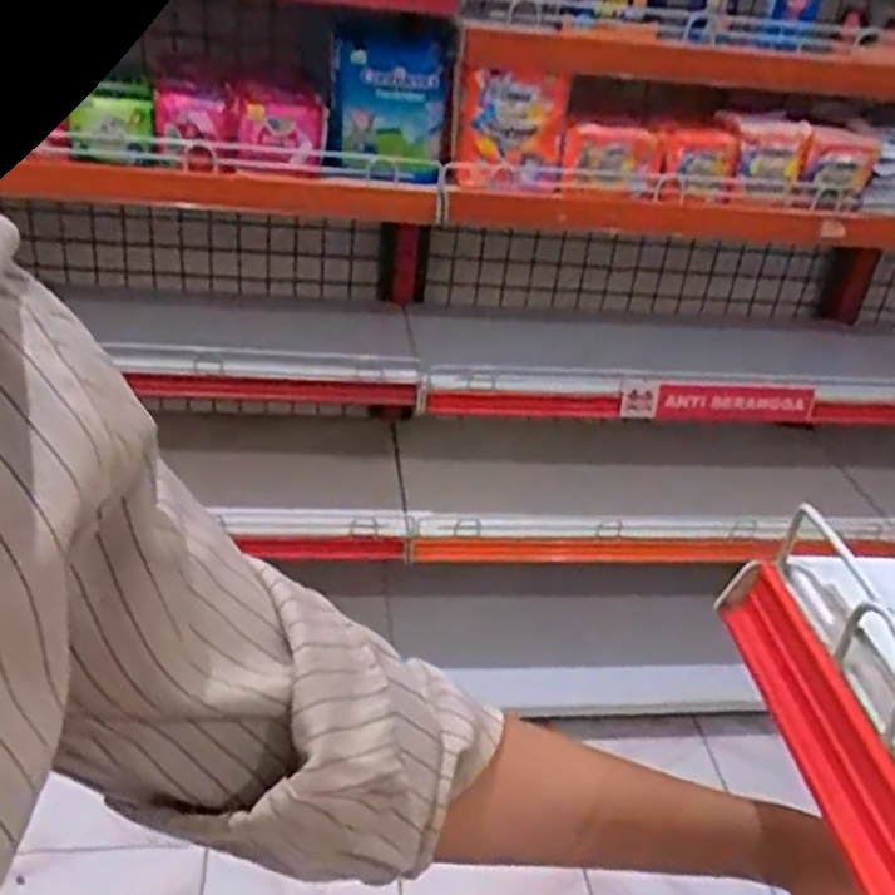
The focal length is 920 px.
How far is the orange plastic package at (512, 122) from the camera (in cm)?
124.1
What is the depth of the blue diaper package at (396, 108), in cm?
121.3
